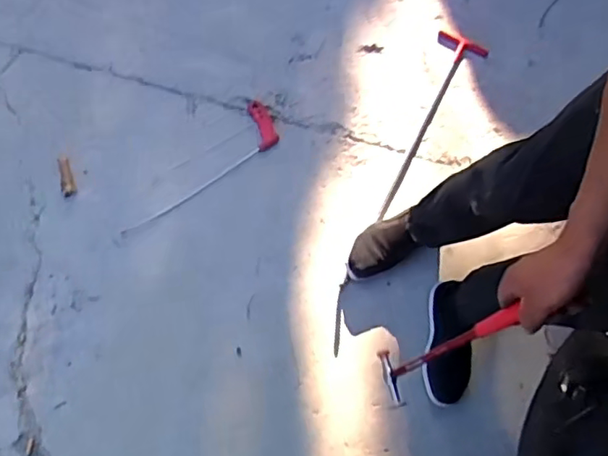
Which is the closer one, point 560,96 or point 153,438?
point 153,438

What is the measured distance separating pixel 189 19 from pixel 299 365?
858mm

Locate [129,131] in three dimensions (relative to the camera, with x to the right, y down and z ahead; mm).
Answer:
(-390, -216, 1290)

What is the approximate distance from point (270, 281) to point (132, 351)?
1.005 ft

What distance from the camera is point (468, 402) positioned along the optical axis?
1163mm

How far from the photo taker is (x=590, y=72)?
56.65 inches

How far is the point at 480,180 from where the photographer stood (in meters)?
0.889

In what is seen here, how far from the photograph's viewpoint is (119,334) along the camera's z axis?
114.2 cm

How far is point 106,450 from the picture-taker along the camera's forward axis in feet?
3.610

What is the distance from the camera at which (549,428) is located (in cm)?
100.7

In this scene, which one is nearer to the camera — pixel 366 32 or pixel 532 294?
pixel 532 294

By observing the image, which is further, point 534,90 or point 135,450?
point 534,90

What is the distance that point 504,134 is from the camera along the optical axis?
136.7 centimetres

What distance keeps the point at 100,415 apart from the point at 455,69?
3.630 feet

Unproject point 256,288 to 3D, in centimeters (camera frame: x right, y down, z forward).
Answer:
(-9.9, 12.6, 120.3)

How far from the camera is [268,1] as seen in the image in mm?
1433

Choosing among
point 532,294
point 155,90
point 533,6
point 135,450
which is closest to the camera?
point 532,294

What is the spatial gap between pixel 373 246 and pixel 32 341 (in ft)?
2.344

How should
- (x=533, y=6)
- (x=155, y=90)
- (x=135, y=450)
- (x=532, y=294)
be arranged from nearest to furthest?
(x=532, y=294), (x=135, y=450), (x=155, y=90), (x=533, y=6)

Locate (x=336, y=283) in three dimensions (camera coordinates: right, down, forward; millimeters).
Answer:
(68, 116, 1210)

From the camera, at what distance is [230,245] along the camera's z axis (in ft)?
4.008

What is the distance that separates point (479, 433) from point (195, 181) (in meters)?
0.786

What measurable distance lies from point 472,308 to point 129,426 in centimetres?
68.7
